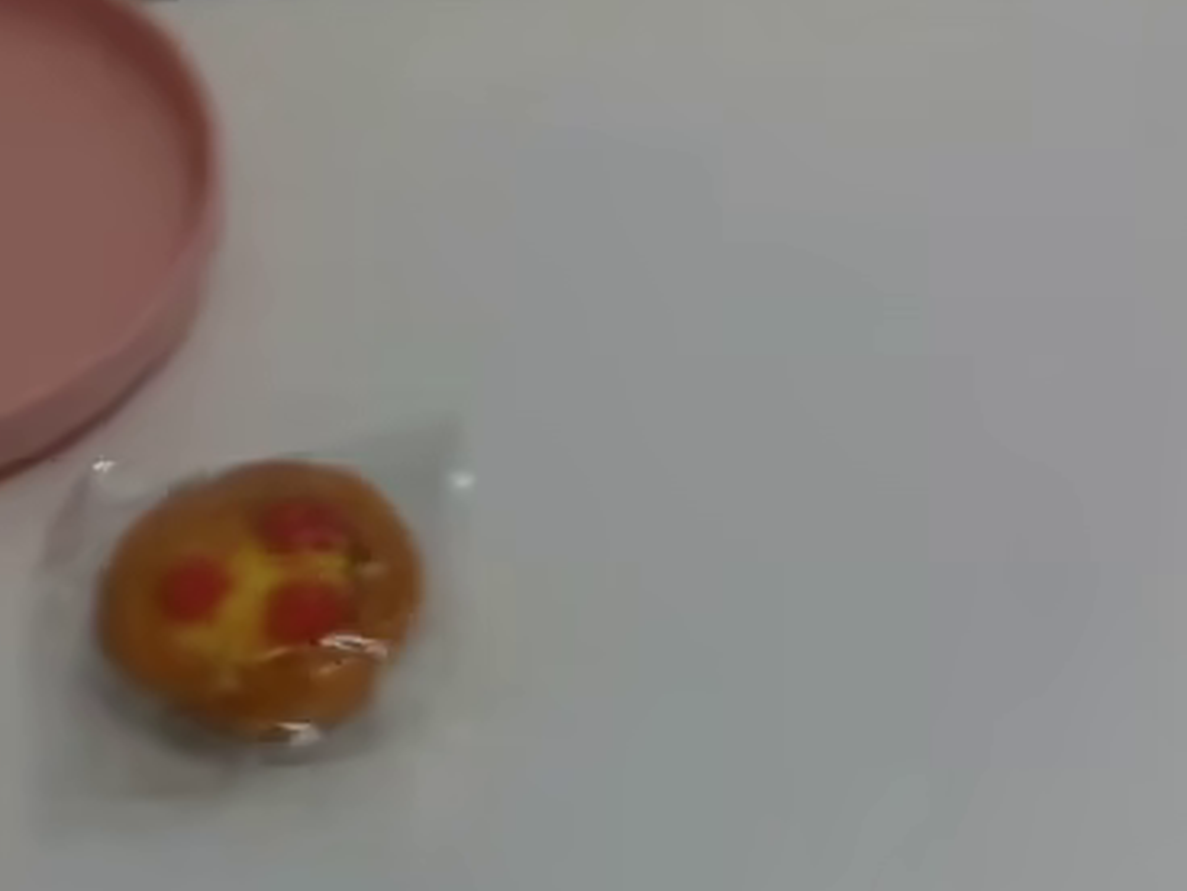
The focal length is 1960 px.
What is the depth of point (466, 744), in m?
0.459
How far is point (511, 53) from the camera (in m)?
0.627
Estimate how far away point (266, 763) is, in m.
0.457
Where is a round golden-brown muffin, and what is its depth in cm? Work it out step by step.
Pixel: (262, 595)
Edge pixels: (140, 519), (388, 663)
Apparent size = √((388 − 140)² + (663 − 519)²) = 287 px
Real size ≈ 7.0 cm
Depth = focal length × real size / apparent size = 1960 × 7.0 / 287 = 47.8 cm
